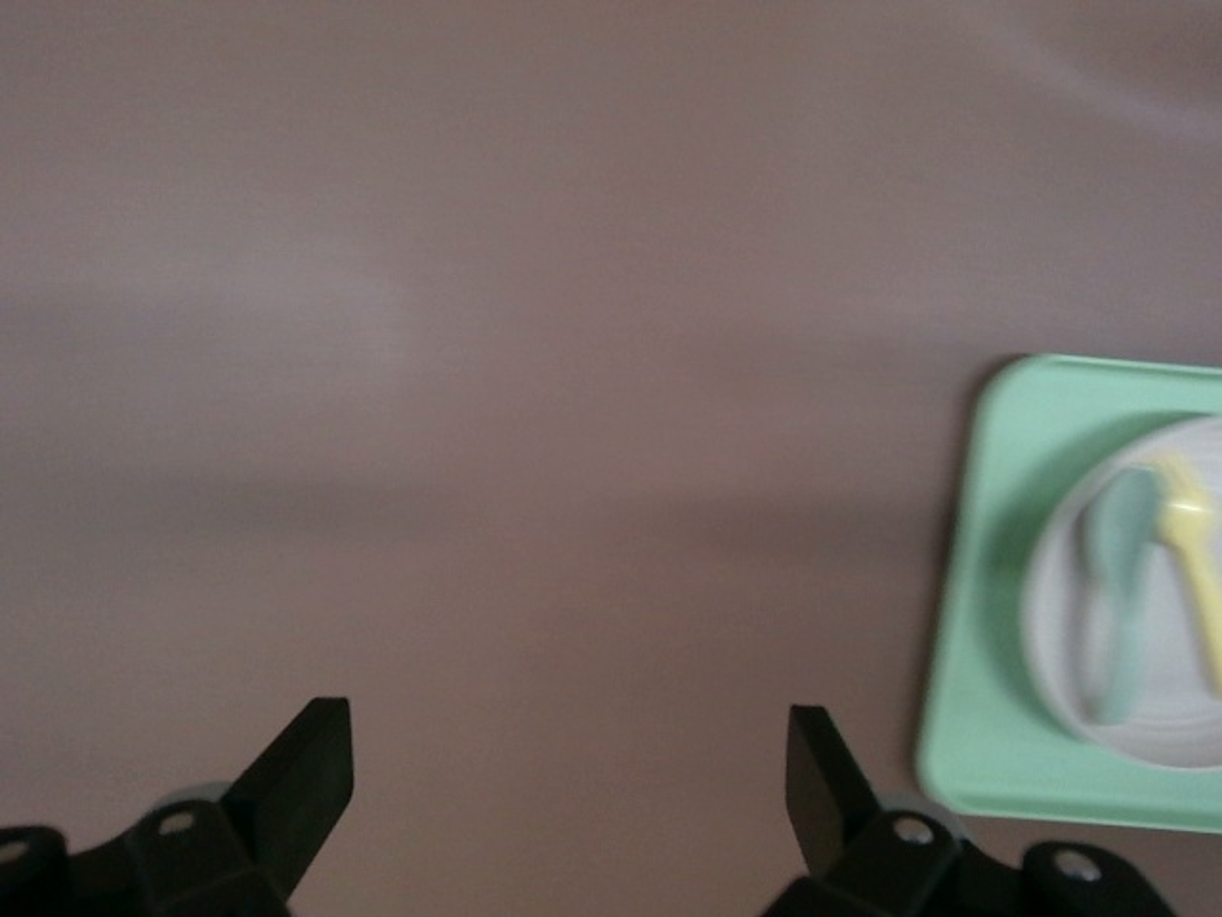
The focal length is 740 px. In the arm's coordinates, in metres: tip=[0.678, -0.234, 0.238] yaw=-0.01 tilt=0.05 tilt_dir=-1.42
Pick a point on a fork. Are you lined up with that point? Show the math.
Fork: pixel (1194, 554)
Going straight down, the gripper lands at: (594, 520)
Error right in the image ≈ 0.318 m
Error up in the image ≈ -0.023 m
Image right, in the arm's axes = (cos(yaw), sin(yaw)) = (cos(-0.01), sin(-0.01)) = (1.000, -0.010)
Image up, in the arm's axes = (-sin(yaw), cos(yaw)) = (0.010, 1.000)
Move = error right * image right + error up * image up = 0.318 * (1.000, -0.010) + (-0.023) * (0.010, 1.000) = (0.318, -0.026) m
Goal = tip + move = (0.678, -0.234) + (0.318, -0.026) = (0.996, -0.260) m
Distance to move = sqrt(0.318^2 + (-0.026)^2) = 0.319 m
Lined up (within 0.02 m)? 0.319 >= 0.02, so no
